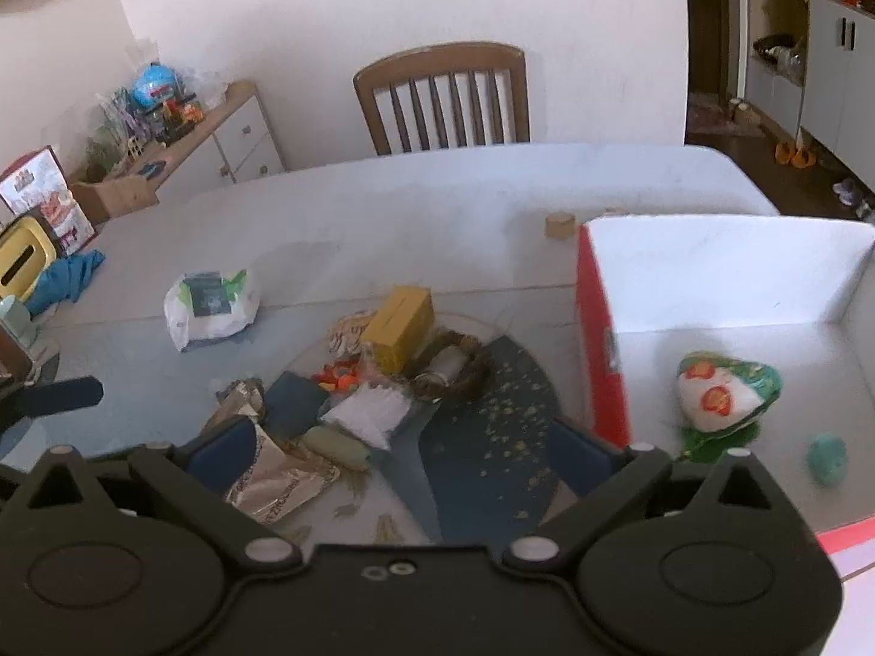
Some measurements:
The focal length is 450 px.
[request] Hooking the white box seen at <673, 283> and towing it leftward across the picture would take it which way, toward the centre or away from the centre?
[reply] toward the centre
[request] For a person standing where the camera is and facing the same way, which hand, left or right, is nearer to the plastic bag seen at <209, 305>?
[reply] left
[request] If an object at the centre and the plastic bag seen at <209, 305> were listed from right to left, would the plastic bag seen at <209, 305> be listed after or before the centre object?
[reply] after
